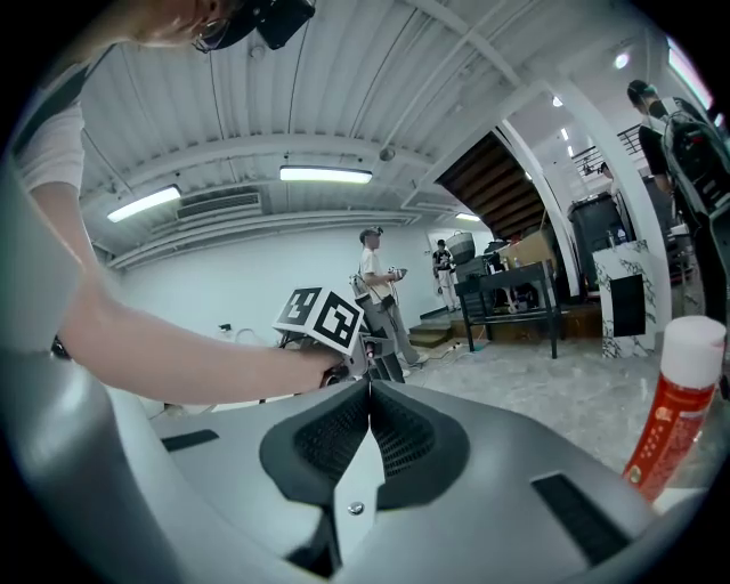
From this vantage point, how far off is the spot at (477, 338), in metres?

2.707 metres.

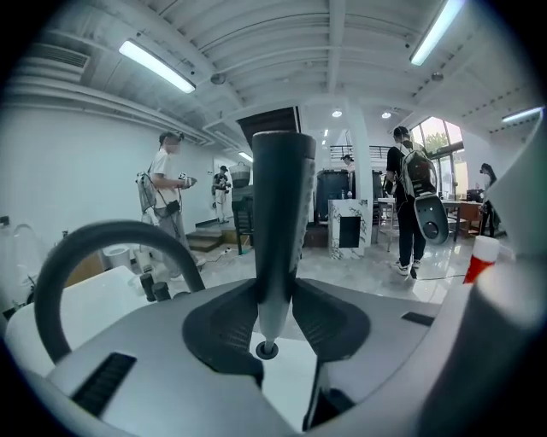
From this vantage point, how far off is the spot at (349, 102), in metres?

2.217 metres.

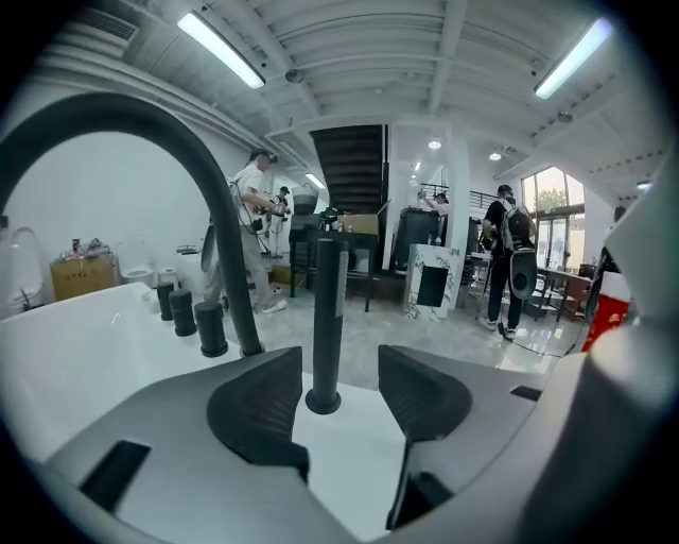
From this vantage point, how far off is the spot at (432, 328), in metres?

1.819 metres.

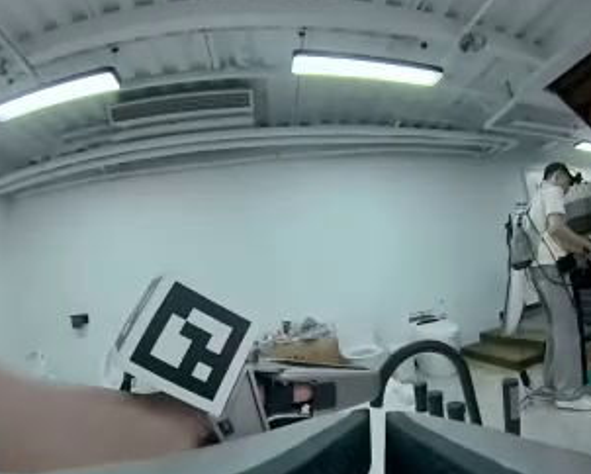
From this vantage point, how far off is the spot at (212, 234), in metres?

4.017 metres.

